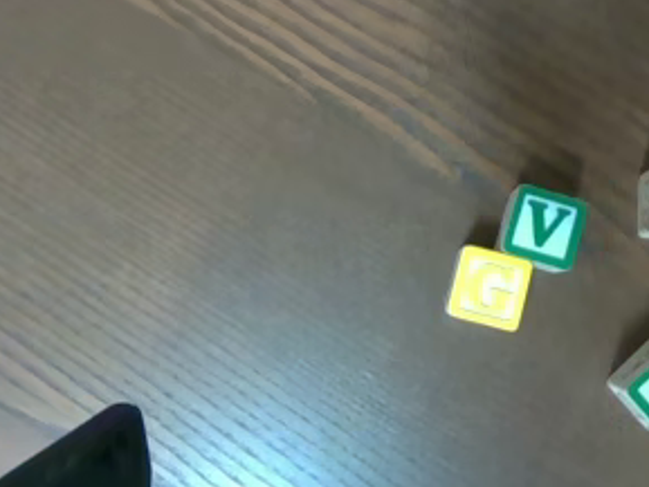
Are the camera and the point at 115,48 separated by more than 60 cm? nope
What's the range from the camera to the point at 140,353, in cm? 34.7 cm
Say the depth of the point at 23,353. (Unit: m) 0.353 m
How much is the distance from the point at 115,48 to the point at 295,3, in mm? 90 mm
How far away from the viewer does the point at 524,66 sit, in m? 0.335 m
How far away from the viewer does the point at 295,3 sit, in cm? 34.9 cm
